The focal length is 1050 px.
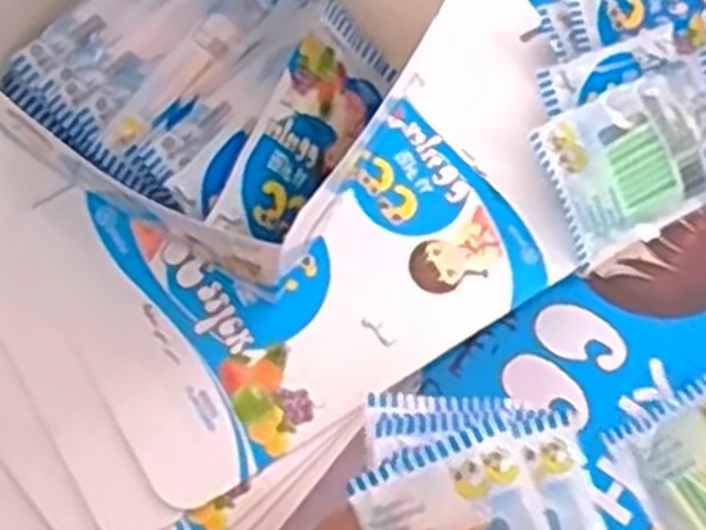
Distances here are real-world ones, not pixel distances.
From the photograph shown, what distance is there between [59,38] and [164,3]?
0.04m

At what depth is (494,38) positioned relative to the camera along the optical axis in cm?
48.9

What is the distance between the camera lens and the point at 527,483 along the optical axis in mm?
370

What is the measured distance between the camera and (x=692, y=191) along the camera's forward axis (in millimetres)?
478

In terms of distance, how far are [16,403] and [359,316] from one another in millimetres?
141

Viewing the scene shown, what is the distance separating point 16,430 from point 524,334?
0.706ft

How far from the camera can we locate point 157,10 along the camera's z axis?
41.4 centimetres

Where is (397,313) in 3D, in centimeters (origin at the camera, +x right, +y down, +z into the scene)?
(1.8, 1.9, 43.8)

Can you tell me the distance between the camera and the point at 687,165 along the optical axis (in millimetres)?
475

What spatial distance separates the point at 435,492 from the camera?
1.213 ft

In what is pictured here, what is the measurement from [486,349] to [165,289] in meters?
0.14

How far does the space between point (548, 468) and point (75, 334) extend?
0.19 m

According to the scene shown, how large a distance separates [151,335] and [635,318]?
20.9cm

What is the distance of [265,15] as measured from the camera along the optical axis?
422 mm

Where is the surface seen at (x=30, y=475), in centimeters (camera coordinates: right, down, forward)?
(-12.5, 8.0, 41.4)

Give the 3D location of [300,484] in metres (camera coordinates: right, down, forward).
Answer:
(-0.021, 0.084, 0.419)

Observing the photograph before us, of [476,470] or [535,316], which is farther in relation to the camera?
[535,316]

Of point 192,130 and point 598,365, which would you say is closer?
point 192,130

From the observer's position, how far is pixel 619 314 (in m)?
0.47

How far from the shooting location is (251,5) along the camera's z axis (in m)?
0.42
